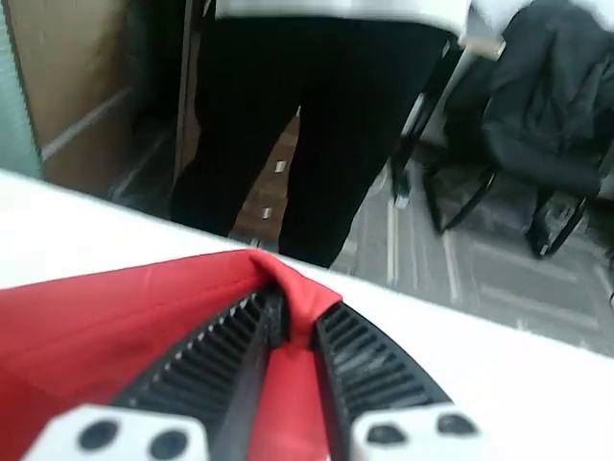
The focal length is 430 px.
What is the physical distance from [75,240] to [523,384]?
1.382 ft

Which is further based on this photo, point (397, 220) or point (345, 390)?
point (397, 220)

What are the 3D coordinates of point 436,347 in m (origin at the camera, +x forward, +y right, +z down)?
(0.401, 0.112, 0.107)

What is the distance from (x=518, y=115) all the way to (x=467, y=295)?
0.656 metres

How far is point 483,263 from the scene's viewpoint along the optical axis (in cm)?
155.3

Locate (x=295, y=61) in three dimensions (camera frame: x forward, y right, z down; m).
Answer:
(0.654, -0.031, -0.255)

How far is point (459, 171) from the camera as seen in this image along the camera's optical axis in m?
1.839

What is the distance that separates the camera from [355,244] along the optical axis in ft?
4.746

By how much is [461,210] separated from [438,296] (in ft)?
1.178

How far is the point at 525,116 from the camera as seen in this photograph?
151.0 cm

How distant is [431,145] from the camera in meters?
1.828

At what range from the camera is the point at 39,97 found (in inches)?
45.01

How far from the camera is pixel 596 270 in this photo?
1708 millimetres

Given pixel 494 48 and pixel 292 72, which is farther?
pixel 494 48

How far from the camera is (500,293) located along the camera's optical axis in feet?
4.782

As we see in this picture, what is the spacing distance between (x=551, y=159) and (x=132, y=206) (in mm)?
1396

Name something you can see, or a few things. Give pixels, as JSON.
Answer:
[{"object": "red shirt", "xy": [116, 307]}]

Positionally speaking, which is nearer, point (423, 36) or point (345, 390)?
point (345, 390)
